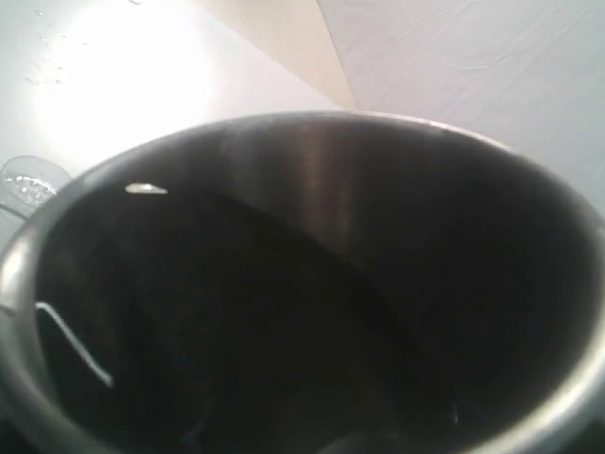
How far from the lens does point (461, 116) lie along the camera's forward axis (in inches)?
33.55

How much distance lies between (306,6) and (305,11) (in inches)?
1.64

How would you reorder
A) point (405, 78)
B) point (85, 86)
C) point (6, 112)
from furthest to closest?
point (405, 78) → point (85, 86) → point (6, 112)

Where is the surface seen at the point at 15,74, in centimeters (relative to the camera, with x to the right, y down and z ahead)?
(-25.4, -13.5, 41.9)

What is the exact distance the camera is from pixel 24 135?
381mm

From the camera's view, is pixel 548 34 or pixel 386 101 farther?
pixel 386 101

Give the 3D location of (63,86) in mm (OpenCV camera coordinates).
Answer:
(-229, -135, 456)

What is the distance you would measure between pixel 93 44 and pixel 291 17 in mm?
754

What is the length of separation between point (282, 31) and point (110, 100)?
65.5 centimetres

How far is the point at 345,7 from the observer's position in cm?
134.5

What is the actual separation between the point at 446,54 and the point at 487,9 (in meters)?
0.107

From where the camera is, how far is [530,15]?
801mm

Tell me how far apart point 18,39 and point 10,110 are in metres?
0.116

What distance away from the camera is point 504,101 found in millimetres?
786

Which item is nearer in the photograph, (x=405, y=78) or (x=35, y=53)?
(x=35, y=53)

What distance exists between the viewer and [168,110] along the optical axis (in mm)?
553

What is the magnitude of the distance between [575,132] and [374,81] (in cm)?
54.6

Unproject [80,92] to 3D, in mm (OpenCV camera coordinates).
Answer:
(-218, -132, 466)

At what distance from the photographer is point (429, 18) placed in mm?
1029

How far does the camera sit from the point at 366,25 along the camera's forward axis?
1224 mm

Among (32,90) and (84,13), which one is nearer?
(32,90)

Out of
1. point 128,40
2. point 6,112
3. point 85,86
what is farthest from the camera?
point 128,40

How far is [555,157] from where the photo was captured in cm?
67.4
